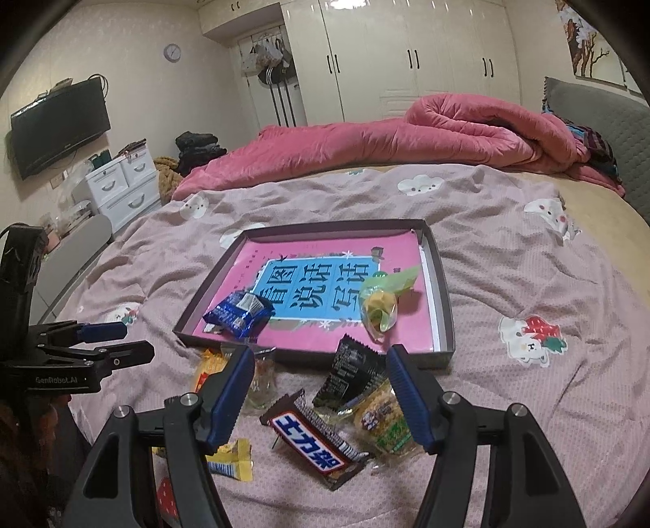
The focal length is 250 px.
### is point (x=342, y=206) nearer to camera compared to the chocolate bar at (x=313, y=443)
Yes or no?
no

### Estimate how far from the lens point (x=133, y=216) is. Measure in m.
about 1.180 m

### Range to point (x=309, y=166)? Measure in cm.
about 68.8 cm

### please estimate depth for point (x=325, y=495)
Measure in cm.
about 13.5 cm

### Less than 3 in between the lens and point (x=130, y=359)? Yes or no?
no

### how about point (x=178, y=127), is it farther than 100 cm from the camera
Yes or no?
yes

